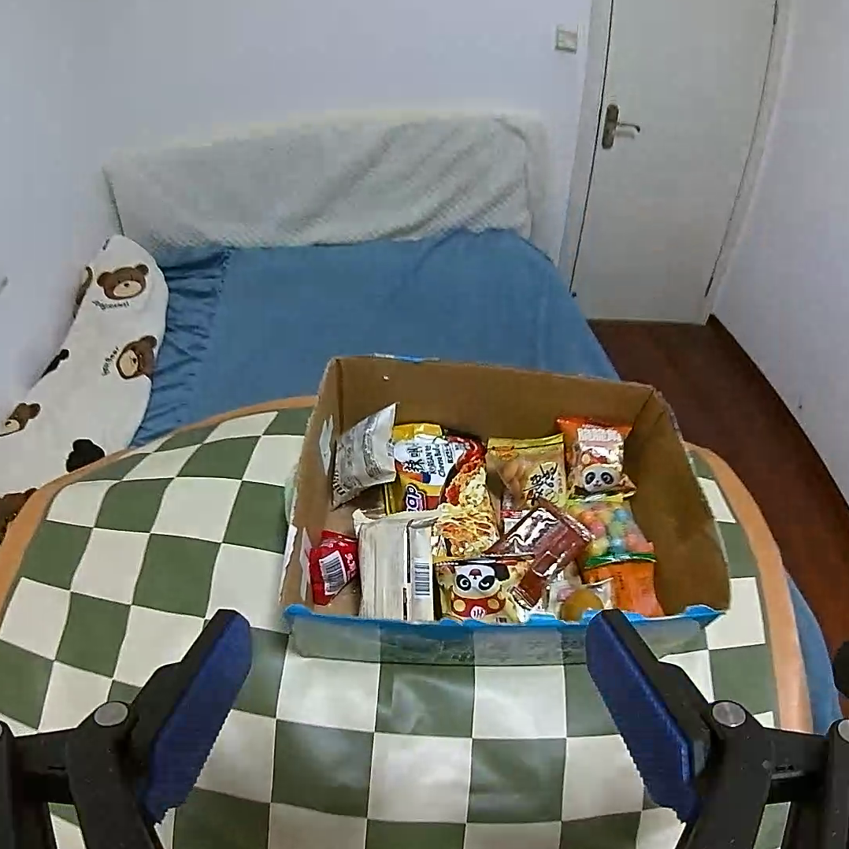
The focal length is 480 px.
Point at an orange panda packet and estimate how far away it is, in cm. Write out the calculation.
Location: (595, 457)
Opposite edges: (592, 421), (598, 496)
Span in pixels = √((598 - 592)² + (496 - 421)²) = 75 px
Actual span ≈ 7.8 cm
Distance from the camera = focal length × actual span / span in pixels = 480 × 7.8 / 75 = 49.9 cm
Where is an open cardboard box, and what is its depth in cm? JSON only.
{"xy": [492, 391], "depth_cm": 47.0}
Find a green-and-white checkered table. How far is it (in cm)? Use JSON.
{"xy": [334, 734], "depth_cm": 34.7}
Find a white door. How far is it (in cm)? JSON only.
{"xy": [672, 127], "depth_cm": 133.0}
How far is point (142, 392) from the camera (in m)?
1.070
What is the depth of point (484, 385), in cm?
46.5
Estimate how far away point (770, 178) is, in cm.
138.4
